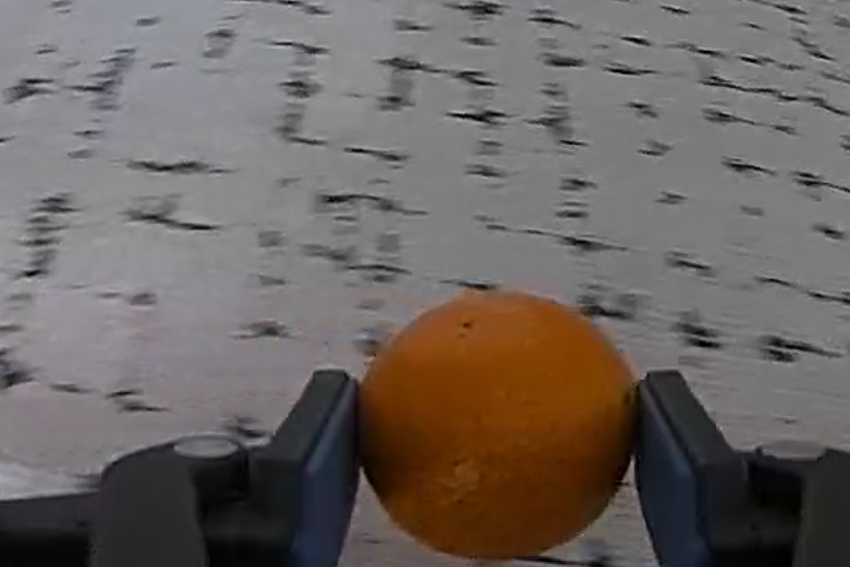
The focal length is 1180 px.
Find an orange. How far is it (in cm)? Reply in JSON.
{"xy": [501, 408], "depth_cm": 13.4}
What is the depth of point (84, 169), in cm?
23.7
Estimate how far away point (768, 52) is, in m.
0.362
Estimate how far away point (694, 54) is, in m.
0.348
